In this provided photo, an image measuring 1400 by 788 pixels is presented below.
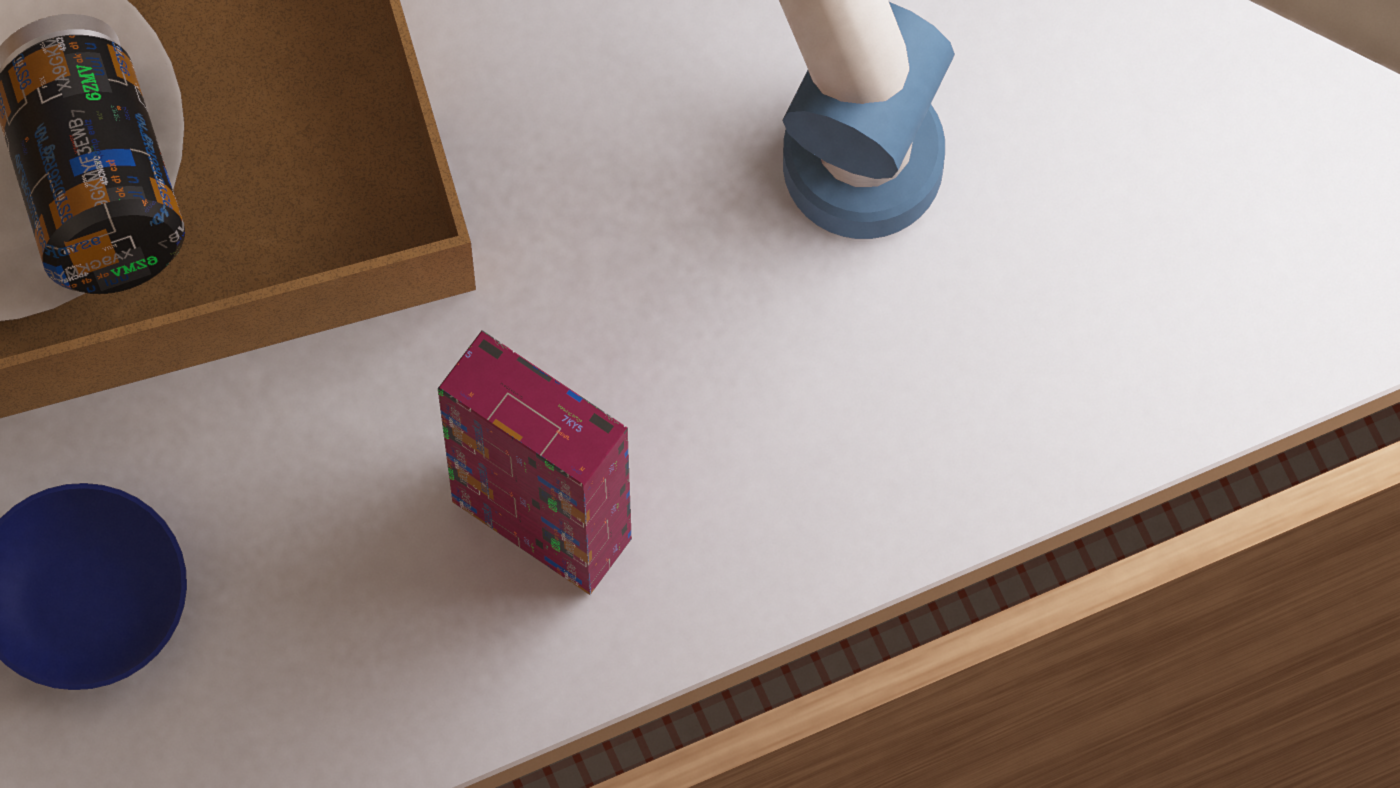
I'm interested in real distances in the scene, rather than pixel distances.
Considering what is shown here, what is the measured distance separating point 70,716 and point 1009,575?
1.006 metres

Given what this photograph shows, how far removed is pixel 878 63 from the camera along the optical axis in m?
3.019

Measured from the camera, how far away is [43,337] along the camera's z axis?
124.41 inches

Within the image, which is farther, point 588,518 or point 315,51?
point 315,51

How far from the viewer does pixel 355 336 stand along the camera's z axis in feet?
10.378

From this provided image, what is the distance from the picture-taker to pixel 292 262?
3174 mm

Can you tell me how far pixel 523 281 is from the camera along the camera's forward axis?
10.412 feet

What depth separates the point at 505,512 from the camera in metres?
3.079

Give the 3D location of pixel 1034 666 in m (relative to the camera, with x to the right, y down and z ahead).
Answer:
(0.173, 0.141, 2.996)

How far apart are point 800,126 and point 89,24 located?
39.5 centimetres

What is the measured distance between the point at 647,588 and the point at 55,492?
321 millimetres

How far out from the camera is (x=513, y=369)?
295.5 centimetres

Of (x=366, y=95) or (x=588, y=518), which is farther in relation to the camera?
(x=366, y=95)

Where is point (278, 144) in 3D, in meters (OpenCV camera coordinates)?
(-0.232, -0.137, 3.196)

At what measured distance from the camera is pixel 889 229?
10.398 ft

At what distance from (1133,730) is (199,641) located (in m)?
0.525
